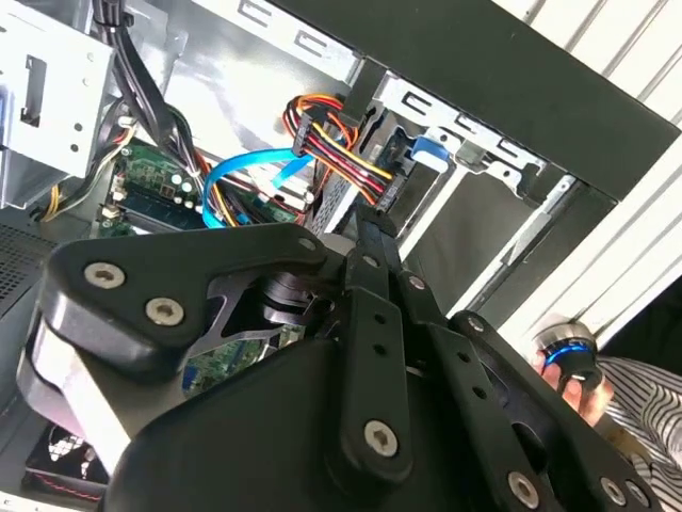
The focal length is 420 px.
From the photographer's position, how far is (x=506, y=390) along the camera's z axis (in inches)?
4.11

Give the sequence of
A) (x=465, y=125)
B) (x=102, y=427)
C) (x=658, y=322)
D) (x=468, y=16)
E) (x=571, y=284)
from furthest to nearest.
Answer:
(x=658, y=322), (x=571, y=284), (x=465, y=125), (x=468, y=16), (x=102, y=427)

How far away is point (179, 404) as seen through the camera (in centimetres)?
6.4

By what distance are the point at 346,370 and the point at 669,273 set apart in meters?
0.49

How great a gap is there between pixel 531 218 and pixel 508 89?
6.6 cm

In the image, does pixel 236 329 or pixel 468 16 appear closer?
pixel 236 329

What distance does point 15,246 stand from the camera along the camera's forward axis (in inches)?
12.45

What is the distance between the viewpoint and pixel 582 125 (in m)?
0.17

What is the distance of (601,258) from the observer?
418 mm

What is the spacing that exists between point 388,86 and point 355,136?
0.282 feet

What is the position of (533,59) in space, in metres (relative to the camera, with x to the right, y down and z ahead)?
(0.072, -0.072, 0.155)

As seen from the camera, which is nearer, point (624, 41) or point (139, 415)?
point (139, 415)

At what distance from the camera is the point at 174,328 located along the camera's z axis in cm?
6.9

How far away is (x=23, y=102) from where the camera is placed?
0.558 feet

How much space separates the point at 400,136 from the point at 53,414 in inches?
6.76

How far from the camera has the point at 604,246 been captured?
16.18 inches

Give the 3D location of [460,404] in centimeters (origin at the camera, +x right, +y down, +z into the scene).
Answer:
(2.3, 2.8, 7.9)

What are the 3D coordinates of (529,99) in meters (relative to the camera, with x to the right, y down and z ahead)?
(0.074, -0.060, 0.163)

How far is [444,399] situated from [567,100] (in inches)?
5.38

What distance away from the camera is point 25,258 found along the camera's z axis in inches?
12.32

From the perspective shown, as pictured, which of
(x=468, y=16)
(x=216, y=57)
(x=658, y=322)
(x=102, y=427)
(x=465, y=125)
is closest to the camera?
(x=102, y=427)

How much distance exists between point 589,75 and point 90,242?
0.17 meters

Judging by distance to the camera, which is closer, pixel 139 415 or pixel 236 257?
pixel 139 415
